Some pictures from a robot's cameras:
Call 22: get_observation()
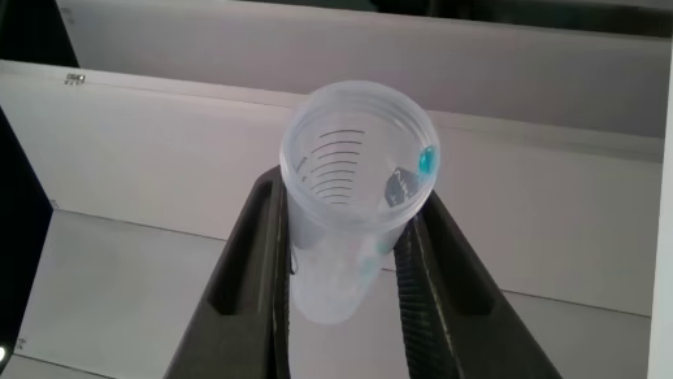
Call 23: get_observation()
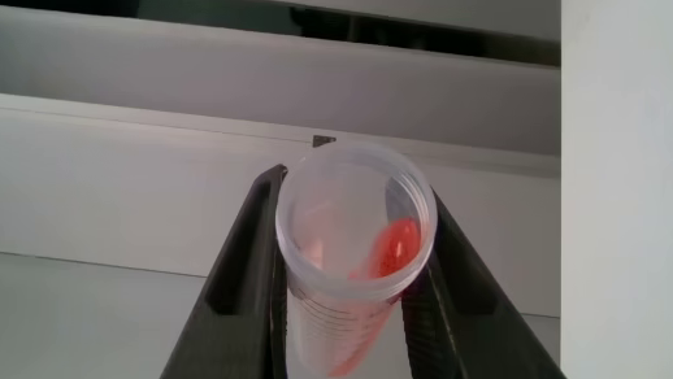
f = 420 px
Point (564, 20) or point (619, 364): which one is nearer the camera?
Point (619, 364)
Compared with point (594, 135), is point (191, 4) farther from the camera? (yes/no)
Yes
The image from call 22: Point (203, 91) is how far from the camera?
817 millimeters
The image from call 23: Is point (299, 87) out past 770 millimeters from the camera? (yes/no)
Yes
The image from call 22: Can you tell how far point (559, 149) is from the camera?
781 millimeters
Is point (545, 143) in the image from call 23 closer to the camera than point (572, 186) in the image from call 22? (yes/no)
No
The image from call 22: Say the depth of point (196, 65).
1043 millimeters
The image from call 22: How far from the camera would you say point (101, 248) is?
1102 millimeters
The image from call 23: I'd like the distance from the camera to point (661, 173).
256 millimeters
